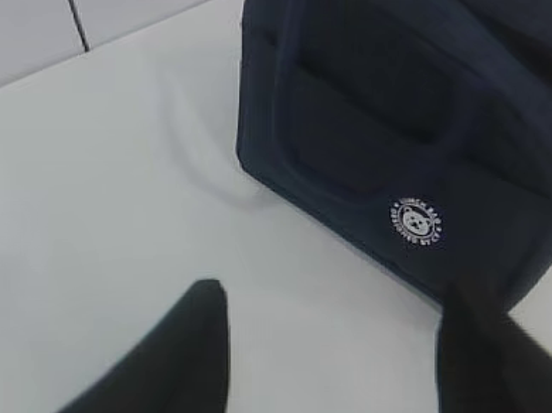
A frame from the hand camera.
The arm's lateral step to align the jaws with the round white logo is 53 mm right.
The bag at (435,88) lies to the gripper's right.
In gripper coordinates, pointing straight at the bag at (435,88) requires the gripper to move down.
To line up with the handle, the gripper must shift right.
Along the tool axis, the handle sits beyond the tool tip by 252 mm.
